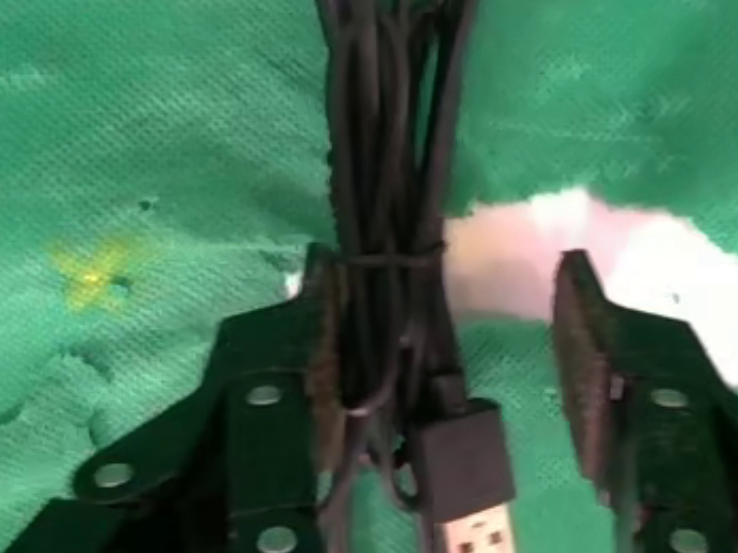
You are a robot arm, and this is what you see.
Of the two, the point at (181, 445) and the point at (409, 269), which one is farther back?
the point at (409, 269)

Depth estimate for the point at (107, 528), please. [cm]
approximately 10.4 cm

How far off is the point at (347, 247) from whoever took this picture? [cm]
approximately 16.3 cm

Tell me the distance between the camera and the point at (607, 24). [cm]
approximately 16.6 cm

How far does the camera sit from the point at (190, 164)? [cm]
approximately 16.8 cm

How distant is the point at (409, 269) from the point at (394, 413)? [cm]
approximately 2.9 cm

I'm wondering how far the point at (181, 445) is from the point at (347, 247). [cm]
approximately 5.5 cm

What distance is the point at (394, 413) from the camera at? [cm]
approximately 17.4 cm

